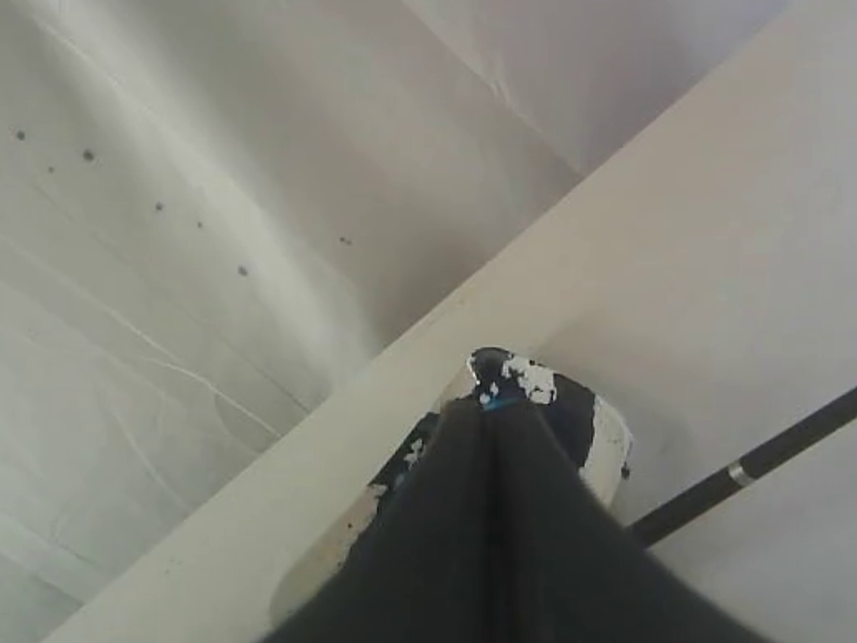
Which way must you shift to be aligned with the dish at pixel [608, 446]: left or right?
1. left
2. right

2

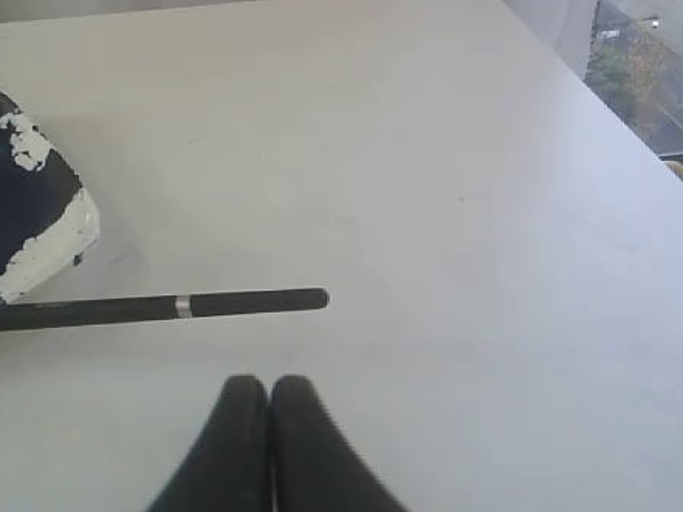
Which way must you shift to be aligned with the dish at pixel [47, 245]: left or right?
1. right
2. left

2

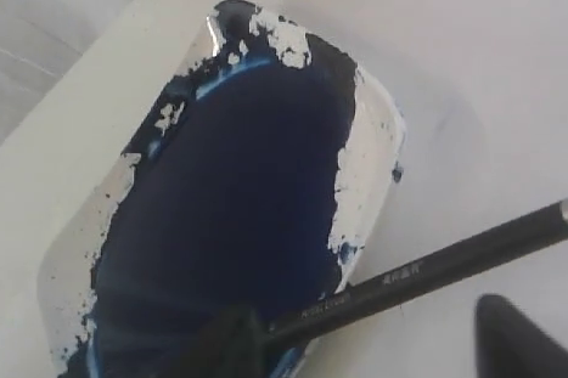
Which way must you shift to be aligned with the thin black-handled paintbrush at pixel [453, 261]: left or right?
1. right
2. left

1

